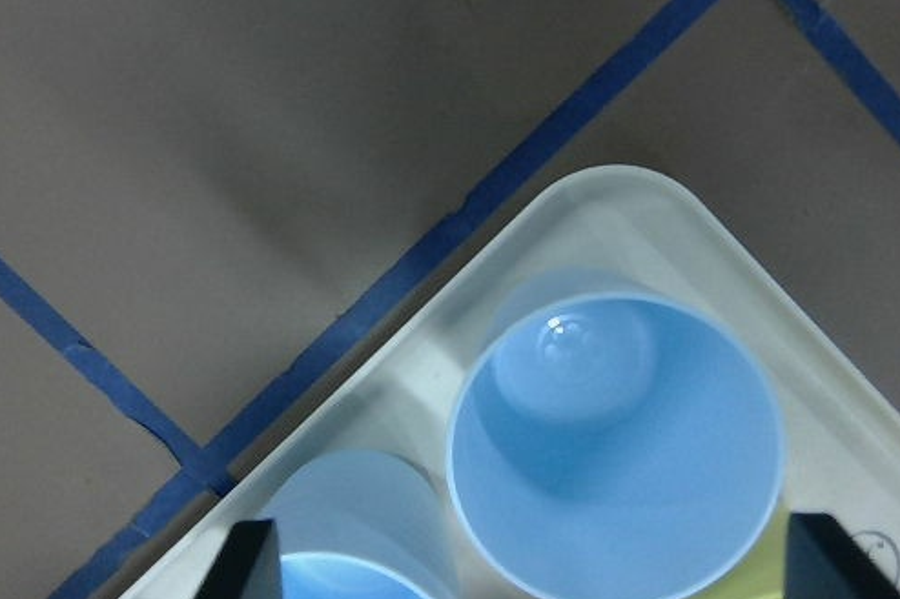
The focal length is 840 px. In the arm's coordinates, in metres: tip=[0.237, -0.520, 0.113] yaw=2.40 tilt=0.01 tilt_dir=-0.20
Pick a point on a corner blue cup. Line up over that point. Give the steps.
Corner blue cup: at (616, 459)
Where the gripper would land: (507, 380)
Error right in the image ~ 0.031 m
Error up in the image ~ -0.019 m
Image right, in the arm's axes = (cos(yaw), sin(yaw)) = (cos(2.40), sin(2.40)) = (-0.737, 0.675)
Image up, in the arm's axes = (-sin(yaw), cos(yaw)) = (-0.675, -0.737)
Move = error right * image right + error up * image up = 0.031 * (-0.737, 0.675) + (-0.019) * (-0.675, -0.737) = (-0.010, 0.035) m
Goal = tip + move = (0.237, -0.520) + (-0.010, 0.035) = (0.227, -0.485) m
Length of the move = sqrt((-0.010)**2 + 0.035**2) = 0.036 m
Lined up already (within 0.02 m)? 0.036 >= 0.02, so no
